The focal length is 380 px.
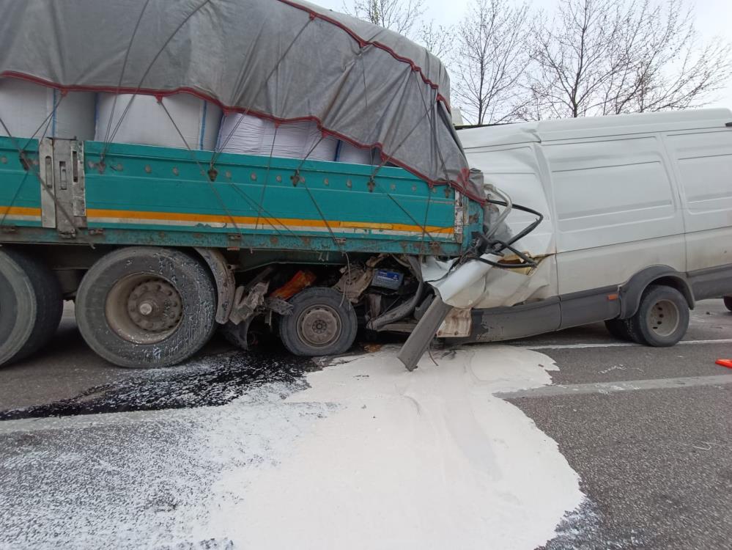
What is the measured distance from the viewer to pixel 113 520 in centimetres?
183

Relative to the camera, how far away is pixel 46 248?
3584 millimetres

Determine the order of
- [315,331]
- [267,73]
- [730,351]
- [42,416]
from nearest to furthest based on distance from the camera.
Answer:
[42,416]
[267,73]
[315,331]
[730,351]

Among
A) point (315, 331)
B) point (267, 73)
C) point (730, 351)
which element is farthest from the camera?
point (730, 351)

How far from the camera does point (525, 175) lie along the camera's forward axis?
4328 millimetres

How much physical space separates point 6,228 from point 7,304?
0.67 m

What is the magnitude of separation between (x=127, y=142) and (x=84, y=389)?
211 centimetres

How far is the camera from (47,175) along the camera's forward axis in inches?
126

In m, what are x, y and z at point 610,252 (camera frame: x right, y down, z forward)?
(2.76, -0.25, 4.35)

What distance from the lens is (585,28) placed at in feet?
45.6

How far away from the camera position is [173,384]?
329 cm

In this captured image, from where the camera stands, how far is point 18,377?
338cm

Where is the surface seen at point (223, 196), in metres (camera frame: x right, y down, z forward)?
(-1.28, -0.70, 3.44)

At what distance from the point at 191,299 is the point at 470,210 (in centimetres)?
292

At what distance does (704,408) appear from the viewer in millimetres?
3199

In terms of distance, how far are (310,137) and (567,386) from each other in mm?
3319

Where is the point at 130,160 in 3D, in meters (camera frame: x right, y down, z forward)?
(-2.01, -0.98, 3.27)

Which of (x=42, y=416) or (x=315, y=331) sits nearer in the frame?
(x=42, y=416)

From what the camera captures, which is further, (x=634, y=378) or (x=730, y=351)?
(x=730, y=351)

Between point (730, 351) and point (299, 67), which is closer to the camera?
point (299, 67)

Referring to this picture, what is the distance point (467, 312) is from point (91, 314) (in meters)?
3.57

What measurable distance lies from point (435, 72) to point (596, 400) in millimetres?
3528

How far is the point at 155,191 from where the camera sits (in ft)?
10.9
